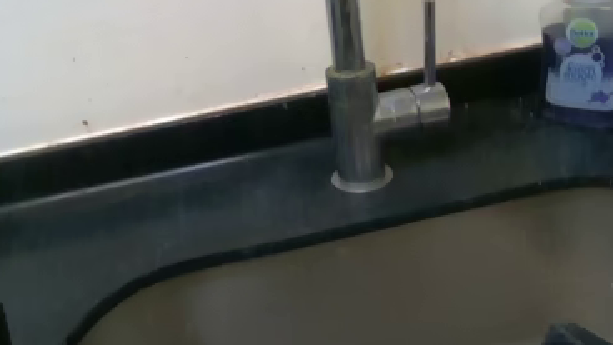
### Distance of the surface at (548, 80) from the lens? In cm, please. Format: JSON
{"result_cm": 48.5}

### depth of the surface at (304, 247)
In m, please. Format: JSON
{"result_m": 0.388}

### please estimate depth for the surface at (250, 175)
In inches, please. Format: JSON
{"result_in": 18.4}

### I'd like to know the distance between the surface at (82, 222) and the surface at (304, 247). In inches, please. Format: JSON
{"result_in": 7.5}

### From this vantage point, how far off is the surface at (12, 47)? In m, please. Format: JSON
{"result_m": 0.437}

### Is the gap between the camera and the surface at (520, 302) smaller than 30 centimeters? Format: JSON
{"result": false}

